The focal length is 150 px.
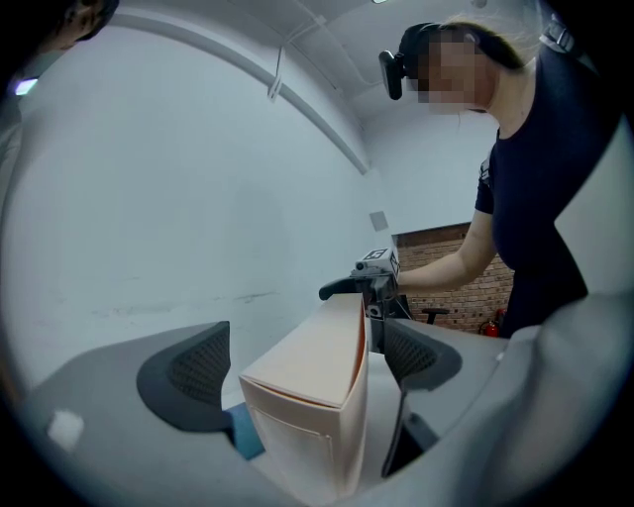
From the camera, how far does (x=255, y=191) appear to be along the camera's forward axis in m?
0.492

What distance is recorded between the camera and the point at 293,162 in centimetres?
67.0

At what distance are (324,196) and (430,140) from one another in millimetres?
1682

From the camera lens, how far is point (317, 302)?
0.673 metres

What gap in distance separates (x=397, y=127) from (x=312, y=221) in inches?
78.62

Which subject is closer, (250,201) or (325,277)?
(250,201)

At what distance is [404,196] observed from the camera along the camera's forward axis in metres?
1.445

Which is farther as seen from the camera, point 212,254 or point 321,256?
point 321,256

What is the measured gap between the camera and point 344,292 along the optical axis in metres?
0.321

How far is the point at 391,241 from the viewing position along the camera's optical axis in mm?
1528

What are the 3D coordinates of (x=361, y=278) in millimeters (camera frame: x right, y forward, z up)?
(106, 316, -63)

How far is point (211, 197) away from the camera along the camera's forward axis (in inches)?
14.74

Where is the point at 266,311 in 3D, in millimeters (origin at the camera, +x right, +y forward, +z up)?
(-154, 469, -207)

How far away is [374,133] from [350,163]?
996mm

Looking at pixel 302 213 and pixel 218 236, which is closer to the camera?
pixel 218 236

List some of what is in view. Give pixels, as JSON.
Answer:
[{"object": "box", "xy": [317, 397]}]

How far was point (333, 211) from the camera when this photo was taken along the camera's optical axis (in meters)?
0.897

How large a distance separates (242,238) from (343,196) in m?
0.829
